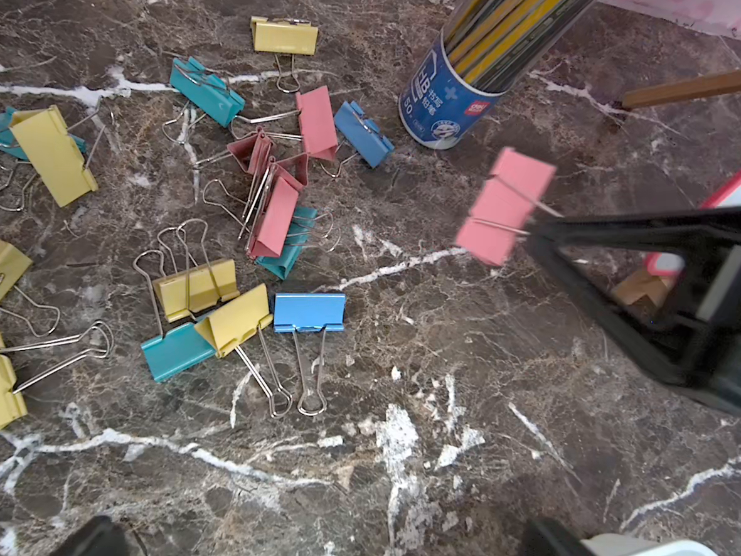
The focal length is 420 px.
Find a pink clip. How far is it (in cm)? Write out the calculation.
Location: (317, 122)
Endpoints: (311, 90), (322, 159)
Span in pixels = √((322 - 311)² + (159 - 90)²) = 70 px
Real span ≈ 5.5 cm
Depth = focal length × real span / span in pixels = 420 × 5.5 / 70 = 33.0 cm
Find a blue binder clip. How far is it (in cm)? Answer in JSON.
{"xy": [179, 349], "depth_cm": 26.4}
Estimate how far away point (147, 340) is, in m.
0.28
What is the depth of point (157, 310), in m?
0.28
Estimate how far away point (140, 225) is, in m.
0.29
